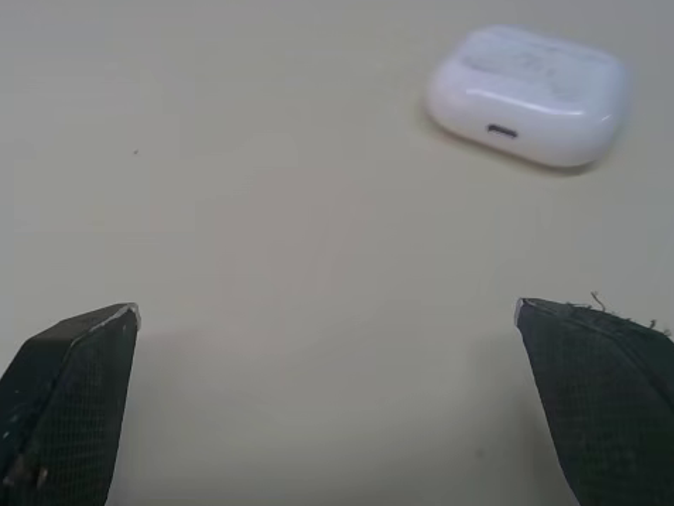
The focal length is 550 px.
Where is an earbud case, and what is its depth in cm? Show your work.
Position in the image: (526, 92)
Edge pixels: (440, 64), (623, 125)
Span in pixels = √((623 − 440)² + (125 − 64)²) = 193 px
Actual span ≈ 5.2 cm
Distance from the camera = focal length × actual span ÷ span in pixels = 550 × 5.2 ÷ 193 = 14.8 cm
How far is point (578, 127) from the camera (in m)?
0.143
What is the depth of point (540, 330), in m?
0.094
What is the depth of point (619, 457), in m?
0.070
